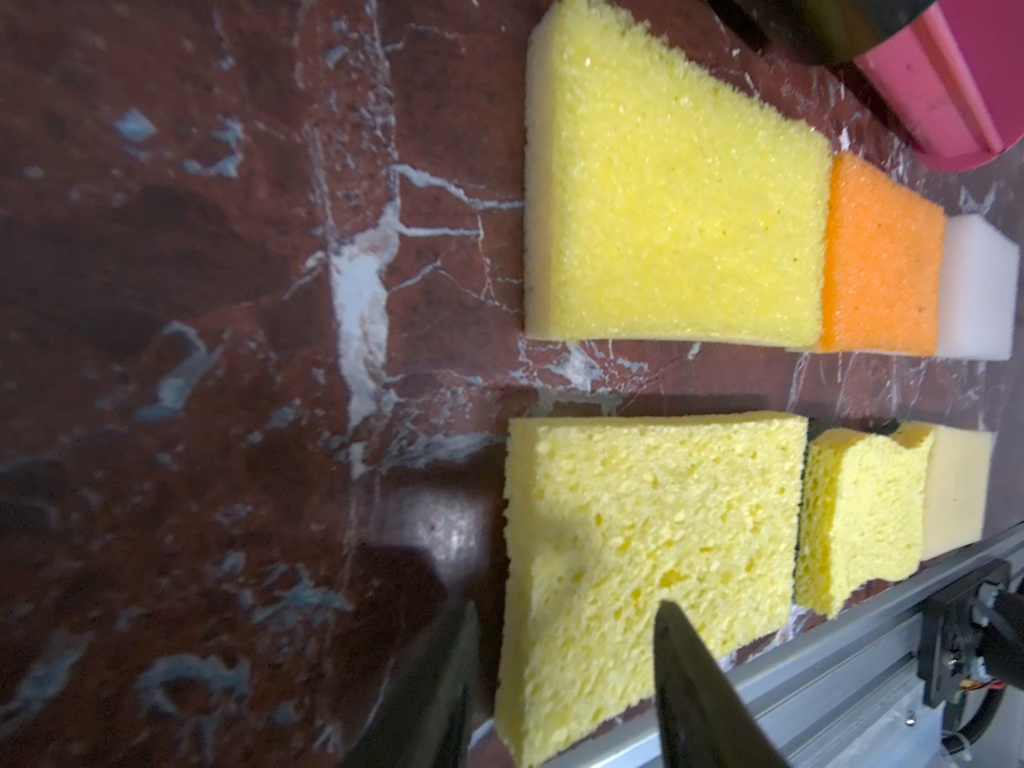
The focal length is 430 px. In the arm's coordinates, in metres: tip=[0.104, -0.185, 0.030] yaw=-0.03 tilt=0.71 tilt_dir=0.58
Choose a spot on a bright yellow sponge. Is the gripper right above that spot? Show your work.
Bright yellow sponge: pixel (669, 219)
Going straight down, the gripper lands at: (549, 613)
Error right in the picture ≈ 0.038 m
Error up in the picture ≈ 0.089 m
Picture right, in the arm's axes = (cos(yaw), sin(yaw)) = (cos(-0.03), sin(-0.03)) = (1.000, -0.030)
Picture up, in the arm's axes = (-sin(yaw), cos(yaw)) = (0.030, 1.000)
Move = error right * picture right + error up * picture up = 0.038 * (1.000, -0.030) + 0.089 * (0.030, 1.000) = (0.041, 0.088) m
Goal = tip + move = (0.104, -0.185) + (0.041, 0.088) = (0.145, -0.097) m
Length of the move = sqrt(0.041^2 + 0.088^2) = 0.097 m
Lined up (within 0.02 m)? 0.097 >= 0.02, so no
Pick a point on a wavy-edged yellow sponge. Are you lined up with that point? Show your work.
Wavy-edged yellow sponge: pixel (863, 512)
Going straight down, the gripper lands at: (549, 613)
Error right in the picture ≈ 0.157 m
Error up in the picture ≈ -0.010 m (measured in the arm's xy plane; from this camera angle, the point appears above the landing spot)
Picture right, in the arm's axes = (cos(yaw), sin(yaw)) = (cos(-0.03), sin(-0.03)) = (1.000, -0.030)
Picture up, in the arm's axes = (-sin(yaw), cos(yaw)) = (0.030, 1.000)
Move = error right * picture right + error up * picture up = 0.157 * (1.000, -0.030) + (-0.010) * (0.030, 1.000) = (0.157, -0.015) m
Goal = tip + move = (0.104, -0.185) + (0.157, -0.015) = (0.261, -0.200) m
Length of the move = sqrt(0.157^2 + (-0.015)^2) = 0.158 m
Lined up (within 0.02 m)? 0.158 >= 0.02, so no
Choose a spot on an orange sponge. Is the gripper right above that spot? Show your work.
Orange sponge: pixel (882, 259)
Going straight down, the gripper lands at: (549, 613)
Error right in the picture ≈ 0.167 m
Error up in the picture ≈ 0.091 m
Picture right, in the arm's axes = (cos(yaw), sin(yaw)) = (cos(-0.03), sin(-0.03)) = (1.000, -0.030)
Picture up, in the arm's axes = (-sin(yaw), cos(yaw)) = (0.030, 1.000)
Move = error right * picture right + error up * picture up = 0.167 * (1.000, -0.030) + 0.091 * (0.030, 1.000) = (0.170, 0.086) m
Goal = tip + move = (0.104, -0.185) + (0.170, 0.086) = (0.274, -0.099) m
Length of the move = sqrt(0.170^2 + 0.086^2) = 0.191 m
Lined up (within 0.02 m)? 0.191 >= 0.02, so no
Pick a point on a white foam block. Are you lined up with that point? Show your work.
White foam block: pixel (976, 292)
Going straight down, the gripper lands at: (549, 613)
Error right in the picture ≈ 0.279 m
Error up in the picture ≈ 0.084 m
Picture right, in the arm's axes = (cos(yaw), sin(yaw)) = (cos(-0.03), sin(-0.03)) = (1.000, -0.030)
Picture up, in the arm's axes = (-sin(yaw), cos(yaw)) = (0.030, 1.000)
Move = error right * picture right + error up * picture up = 0.279 * (1.000, -0.030) + 0.084 * (0.030, 1.000) = (0.282, 0.076) m
Goal = tip + move = (0.104, -0.185) + (0.282, 0.076) = (0.386, -0.109) m
Length of the move = sqrt(0.282^2 + 0.076^2) = 0.292 m
Lined up (within 0.02 m)? 0.292 >= 0.02, so no
